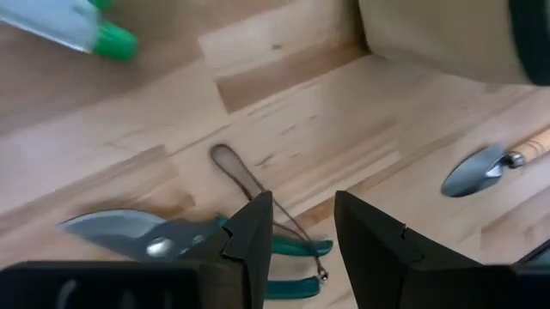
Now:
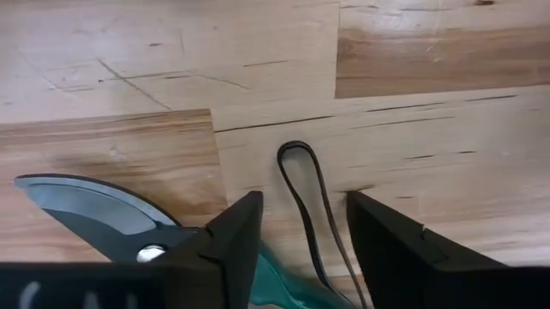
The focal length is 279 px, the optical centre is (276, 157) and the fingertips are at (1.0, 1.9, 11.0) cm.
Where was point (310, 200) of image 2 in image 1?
[243, 178]
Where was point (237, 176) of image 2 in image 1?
[194, 178]
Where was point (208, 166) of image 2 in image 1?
[172, 178]
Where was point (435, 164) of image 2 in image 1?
[300, 130]
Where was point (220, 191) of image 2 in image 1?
[185, 191]
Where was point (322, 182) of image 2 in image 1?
[243, 164]
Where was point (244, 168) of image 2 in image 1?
[195, 172]
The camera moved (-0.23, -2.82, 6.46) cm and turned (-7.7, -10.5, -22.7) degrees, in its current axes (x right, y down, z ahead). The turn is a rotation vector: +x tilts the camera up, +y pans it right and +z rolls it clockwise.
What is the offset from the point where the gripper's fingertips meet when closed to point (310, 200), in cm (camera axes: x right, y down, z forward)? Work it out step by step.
Match in image 1: (243, 178)
Lens distortion: small
Corrected for the turn = (243, 178) rotated by (7.7, 10.5, 22.7) degrees = (295, 137)
Parallax in y = 137 − 200 = -63 px
Pixels from centre = 137 − 157 = -20 px
Depth = (focal length × move down − pixels from centre × move ahead) / parallax = (279 × (-2.82) − (-20) × 6.46) / (-63) = (-786.78 − (-129.2)) / (-63) = -657.58 / (-63) = 10.4 cm
Right of the camera = (x − centre x) × depth / focal length = (310 − 276) × 10.4 / 279 = 1.3 cm
Down from the camera = (y − centre y) × depth / focal length = (200 − 157) × 10.4 / 279 = 1.6 cm
Offset = (right, down, depth) − fingertips = (1.3, 1.6, 10.4) − (1.0, 1.9, 11.0) = (0.3, -0.3, -0.6) cm
Between the fingers? yes
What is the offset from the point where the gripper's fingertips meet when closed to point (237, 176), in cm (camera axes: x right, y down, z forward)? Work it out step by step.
Match in image 1: (194, 178)
Lens distortion: small
Corrected for the turn = (194, 178) rotated by (7.7, 10.5, 22.7) degrees = (251, 119)
Parallax in y = 119 − 176 = -57 px
Pixels from centre = 119 − 157 = -38 px
Depth = (focal length × move down − pixels from centre × move ahead) / parallax = (279 × (-2.82) − (-38) × 6.46) / (-57) = (-786.78 − (-245.48)) / (-57) = -541.3 / (-57) = 9.5 cm
Right of the camera = (x − centre x) × depth / focal length = (237 − 276) × 9.5 / 279 = -1.3 cm
Down from the camera = (y − centre y) × depth / focal length = (176 − 157) × 9.5 / 279 = 0.6 cm
Offset = (right, down, depth) − fingertips = (-1.3, 0.6, 9.5) − (1.0, 1.9, 11.0) = (-2.3, -1.3, -1.5) cm
Between the fingers? maybe
